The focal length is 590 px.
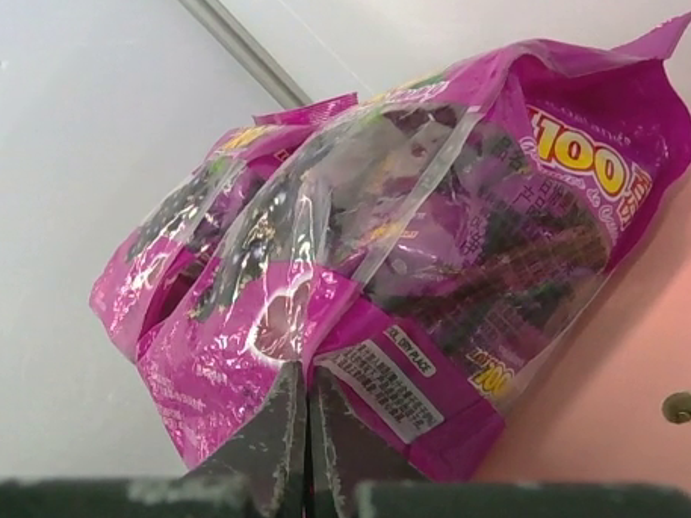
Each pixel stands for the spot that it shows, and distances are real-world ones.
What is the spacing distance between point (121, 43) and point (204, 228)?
21.45 inches

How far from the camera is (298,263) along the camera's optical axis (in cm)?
15.6

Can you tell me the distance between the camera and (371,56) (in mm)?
537

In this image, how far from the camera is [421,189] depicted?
15.8 cm

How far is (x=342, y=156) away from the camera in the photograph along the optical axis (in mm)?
171

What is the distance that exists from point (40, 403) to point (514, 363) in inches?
31.75

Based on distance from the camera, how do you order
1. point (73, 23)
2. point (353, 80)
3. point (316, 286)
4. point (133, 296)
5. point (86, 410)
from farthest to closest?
point (86, 410) > point (73, 23) > point (353, 80) > point (133, 296) > point (316, 286)

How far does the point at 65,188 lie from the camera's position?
28.94 inches

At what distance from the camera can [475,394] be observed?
0.514 ft

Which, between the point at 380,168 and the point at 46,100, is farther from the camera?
the point at 46,100

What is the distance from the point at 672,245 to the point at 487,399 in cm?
7.0

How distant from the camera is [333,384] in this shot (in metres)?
0.120

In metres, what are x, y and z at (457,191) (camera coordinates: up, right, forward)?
(0.018, 0.029, 0.159)

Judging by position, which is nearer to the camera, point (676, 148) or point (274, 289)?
point (274, 289)

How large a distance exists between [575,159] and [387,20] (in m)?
0.325

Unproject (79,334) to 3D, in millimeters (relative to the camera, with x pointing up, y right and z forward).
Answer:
(-104, -366, 789)

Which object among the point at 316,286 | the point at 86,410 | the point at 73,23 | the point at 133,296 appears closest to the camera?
the point at 316,286

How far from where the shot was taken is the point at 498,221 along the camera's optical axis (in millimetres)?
163

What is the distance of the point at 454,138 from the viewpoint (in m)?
0.164

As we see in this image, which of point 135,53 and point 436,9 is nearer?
point 436,9

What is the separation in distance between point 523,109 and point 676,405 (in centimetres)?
8.6

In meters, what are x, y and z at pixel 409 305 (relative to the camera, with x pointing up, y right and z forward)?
(-0.012, 0.016, 0.149)

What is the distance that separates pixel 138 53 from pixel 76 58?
72 mm
